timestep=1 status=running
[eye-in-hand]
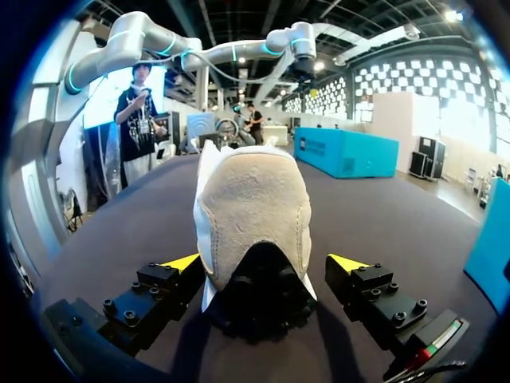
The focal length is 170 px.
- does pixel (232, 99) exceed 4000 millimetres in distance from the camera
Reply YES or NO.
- YES
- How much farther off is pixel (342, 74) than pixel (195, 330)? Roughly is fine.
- by 4855 millimetres
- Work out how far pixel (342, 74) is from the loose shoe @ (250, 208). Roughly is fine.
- I'd say 7619 millimetres.
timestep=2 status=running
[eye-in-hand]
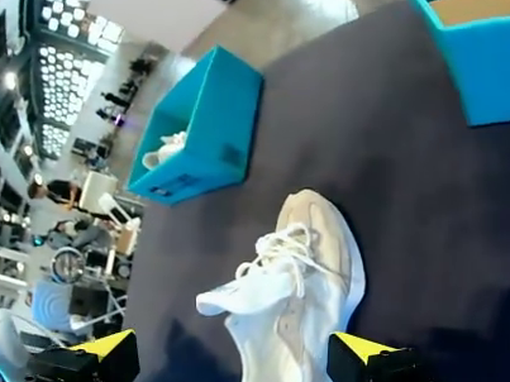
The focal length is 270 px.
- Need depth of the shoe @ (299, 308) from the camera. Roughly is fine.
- Maybe 221 millimetres.
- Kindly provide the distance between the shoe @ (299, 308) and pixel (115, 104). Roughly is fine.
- It comes to 7894 millimetres.
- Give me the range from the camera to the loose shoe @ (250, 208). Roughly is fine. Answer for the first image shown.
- Looks like 71 millimetres.
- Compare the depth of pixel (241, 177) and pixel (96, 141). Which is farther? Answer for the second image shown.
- Looks like pixel (96, 141).
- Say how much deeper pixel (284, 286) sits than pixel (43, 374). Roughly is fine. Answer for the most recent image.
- 175 millimetres, approximately.
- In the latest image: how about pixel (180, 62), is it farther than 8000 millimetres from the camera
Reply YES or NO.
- NO
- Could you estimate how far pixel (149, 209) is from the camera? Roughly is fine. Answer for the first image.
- Around 266 millimetres.
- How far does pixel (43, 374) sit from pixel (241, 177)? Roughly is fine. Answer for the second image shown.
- Approximately 481 millimetres.
